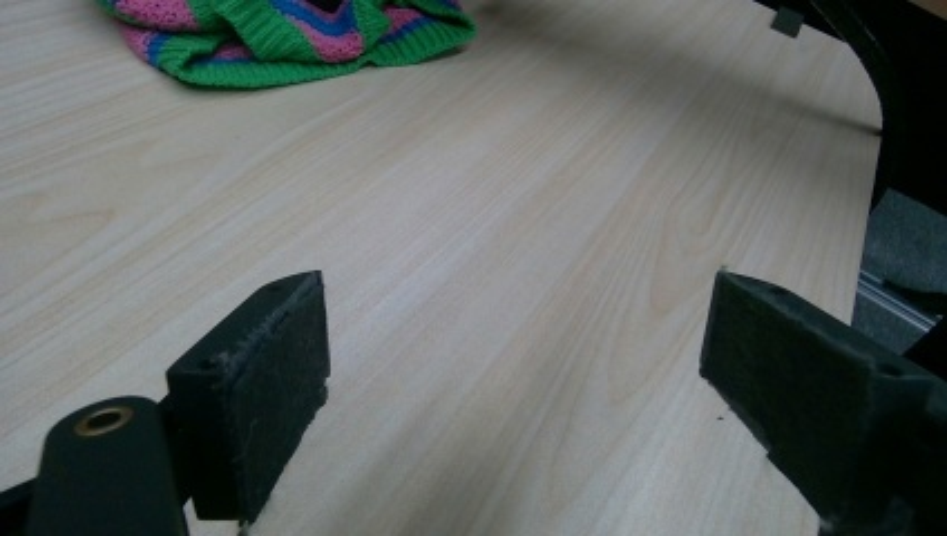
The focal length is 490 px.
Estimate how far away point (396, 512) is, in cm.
12.5
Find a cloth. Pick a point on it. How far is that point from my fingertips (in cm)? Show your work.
Where the fingertips would meet: pixel (514, 300), depth: about 11.4 cm
Cloth: pixel (224, 43), depth: about 21.7 cm
Ahead = object depth - fingertip depth = 21.7 - 11.4 = 10.3 cm
Right of the fingertips: about -12.2 cm
Down from the fingertips: about -10.9 cm
Distance = sqrt(ahead^2 + right^2 + down^2) = sqrt(10.3^2 + (-12.2)^2 + (-10.9)^2) = 19.3 cm
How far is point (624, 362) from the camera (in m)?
0.17
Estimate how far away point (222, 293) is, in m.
0.15
